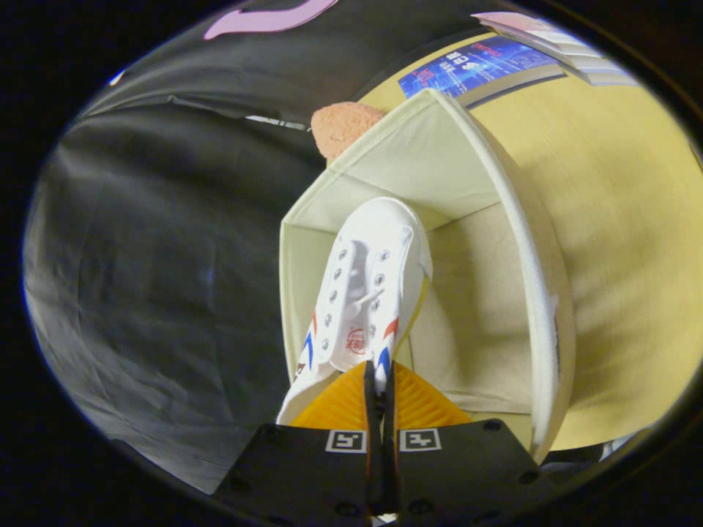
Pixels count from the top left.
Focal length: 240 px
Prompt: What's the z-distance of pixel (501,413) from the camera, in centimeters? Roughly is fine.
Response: 18 cm.

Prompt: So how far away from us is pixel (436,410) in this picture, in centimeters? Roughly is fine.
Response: 8 cm.

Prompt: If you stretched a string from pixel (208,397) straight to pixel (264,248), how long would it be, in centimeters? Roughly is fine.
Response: 46 cm.

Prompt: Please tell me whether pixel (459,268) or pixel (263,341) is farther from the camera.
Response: Pixel (263,341).

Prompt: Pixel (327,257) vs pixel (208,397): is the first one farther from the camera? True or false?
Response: False.

